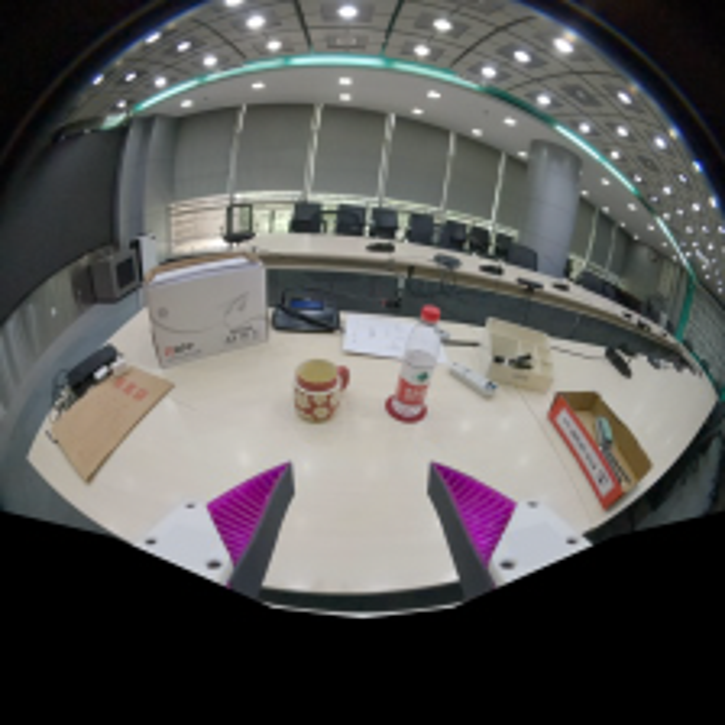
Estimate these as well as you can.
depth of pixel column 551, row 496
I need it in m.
About 0.403 meters.

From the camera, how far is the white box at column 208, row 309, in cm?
The depth is 60.0 centimeters.

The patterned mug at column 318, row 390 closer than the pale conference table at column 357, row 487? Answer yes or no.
No.

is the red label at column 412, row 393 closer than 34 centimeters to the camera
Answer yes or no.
No.

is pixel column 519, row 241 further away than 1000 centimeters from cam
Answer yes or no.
No.

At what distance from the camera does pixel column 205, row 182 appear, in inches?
Somewhere near 145.7 inches.

